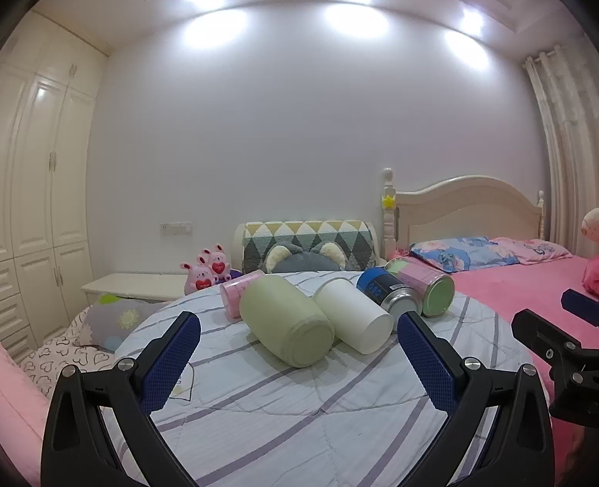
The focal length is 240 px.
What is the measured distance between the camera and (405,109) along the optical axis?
1223 millimetres

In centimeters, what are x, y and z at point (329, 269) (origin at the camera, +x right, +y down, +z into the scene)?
(13.0, 11.1, 102.0)

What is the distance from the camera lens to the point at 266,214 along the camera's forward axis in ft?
4.38

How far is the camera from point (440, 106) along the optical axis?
1209 mm

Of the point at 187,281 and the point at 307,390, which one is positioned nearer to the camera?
the point at 307,390

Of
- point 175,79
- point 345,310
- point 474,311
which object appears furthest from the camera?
point 175,79

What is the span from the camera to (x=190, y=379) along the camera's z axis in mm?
186

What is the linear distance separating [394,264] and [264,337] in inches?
10.82

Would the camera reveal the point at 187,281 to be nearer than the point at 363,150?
Yes

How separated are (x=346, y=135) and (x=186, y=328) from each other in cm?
137.6

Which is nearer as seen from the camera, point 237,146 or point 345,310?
point 345,310

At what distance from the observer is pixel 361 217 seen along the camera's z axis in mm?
1333

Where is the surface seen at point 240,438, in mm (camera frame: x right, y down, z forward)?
(-42, 139, 124)

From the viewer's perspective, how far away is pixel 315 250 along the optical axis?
108.2 centimetres

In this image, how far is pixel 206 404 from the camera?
156mm

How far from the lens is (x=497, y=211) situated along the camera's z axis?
1280 mm

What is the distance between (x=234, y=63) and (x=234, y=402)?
1675 millimetres

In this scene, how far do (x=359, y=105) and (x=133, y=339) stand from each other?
1.49m

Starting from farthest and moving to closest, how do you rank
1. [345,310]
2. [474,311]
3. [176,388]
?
[474,311]
[345,310]
[176,388]

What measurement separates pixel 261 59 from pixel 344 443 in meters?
1.70

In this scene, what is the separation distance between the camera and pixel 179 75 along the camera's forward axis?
1.17 m

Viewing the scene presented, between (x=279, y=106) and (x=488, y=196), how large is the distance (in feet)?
5.00

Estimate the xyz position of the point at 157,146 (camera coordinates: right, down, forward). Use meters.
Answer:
(-0.922, -0.632, 1.261)
